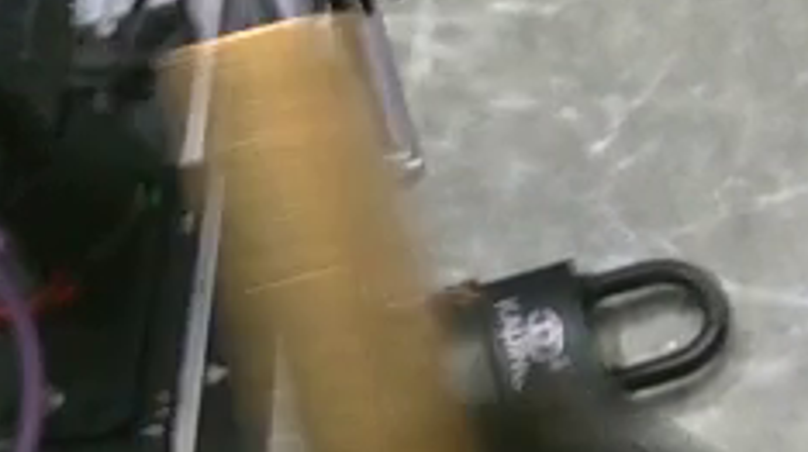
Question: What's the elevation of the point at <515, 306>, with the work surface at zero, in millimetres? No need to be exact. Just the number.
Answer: 25

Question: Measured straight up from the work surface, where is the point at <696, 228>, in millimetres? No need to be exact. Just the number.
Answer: 0

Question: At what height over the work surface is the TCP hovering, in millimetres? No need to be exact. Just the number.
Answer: 278

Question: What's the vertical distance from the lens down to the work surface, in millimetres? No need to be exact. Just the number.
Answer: 396

